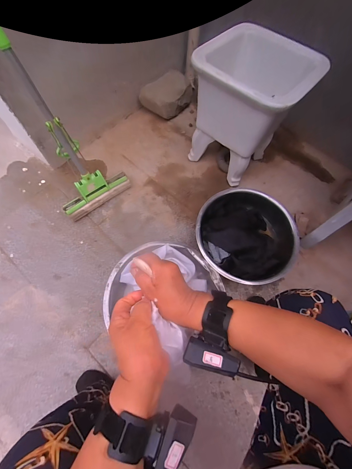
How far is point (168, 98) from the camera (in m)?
0.990
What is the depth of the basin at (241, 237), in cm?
75.1
